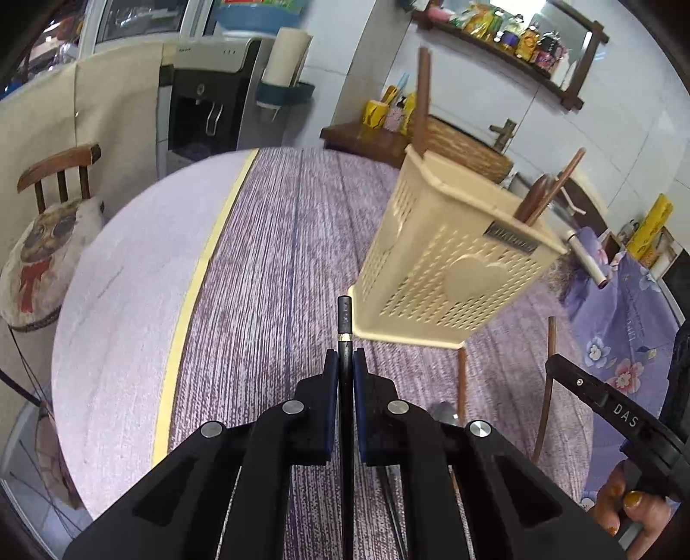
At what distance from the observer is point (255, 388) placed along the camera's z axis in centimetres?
17.7

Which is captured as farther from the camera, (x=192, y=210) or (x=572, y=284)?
(x=572, y=284)

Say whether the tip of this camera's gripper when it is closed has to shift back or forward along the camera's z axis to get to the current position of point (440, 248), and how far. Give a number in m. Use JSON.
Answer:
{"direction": "forward", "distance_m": 0.027}

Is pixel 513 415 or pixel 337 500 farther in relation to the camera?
pixel 513 415

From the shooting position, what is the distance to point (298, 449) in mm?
61

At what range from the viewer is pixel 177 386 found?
15.5 cm

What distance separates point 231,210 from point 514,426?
1.363 feet

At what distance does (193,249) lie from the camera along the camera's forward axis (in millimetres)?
241

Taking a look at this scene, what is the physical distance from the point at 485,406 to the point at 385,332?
0.435ft

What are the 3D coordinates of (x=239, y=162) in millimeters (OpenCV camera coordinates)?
(-179, -214, 384)

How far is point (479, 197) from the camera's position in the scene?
0.197 m

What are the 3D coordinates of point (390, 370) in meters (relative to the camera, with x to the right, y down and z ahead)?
(0.039, 0.071, 0.223)

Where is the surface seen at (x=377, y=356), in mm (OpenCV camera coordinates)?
(29, 60, 229)

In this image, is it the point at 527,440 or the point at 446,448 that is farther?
the point at 527,440

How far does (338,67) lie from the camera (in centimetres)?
59.3

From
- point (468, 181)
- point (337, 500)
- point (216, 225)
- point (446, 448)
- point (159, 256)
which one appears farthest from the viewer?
point (216, 225)

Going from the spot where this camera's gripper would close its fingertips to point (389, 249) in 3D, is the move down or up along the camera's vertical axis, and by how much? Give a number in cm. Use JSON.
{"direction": "up", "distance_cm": 6.2}

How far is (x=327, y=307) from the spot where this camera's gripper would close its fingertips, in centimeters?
12.0

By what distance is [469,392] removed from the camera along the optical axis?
230 millimetres

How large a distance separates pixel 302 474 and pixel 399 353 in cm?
13.9

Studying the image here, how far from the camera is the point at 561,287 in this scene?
2.078ft

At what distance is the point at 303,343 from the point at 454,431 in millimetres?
164

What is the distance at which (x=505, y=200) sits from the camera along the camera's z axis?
0.196 meters

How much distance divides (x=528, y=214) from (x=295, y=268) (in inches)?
9.18

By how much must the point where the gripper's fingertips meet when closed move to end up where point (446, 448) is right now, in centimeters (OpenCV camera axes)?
(2.8, 1.0, -7.0)

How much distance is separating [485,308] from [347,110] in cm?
83.5

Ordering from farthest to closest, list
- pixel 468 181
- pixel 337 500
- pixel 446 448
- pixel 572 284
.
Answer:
1. pixel 572 284
2. pixel 468 181
3. pixel 337 500
4. pixel 446 448
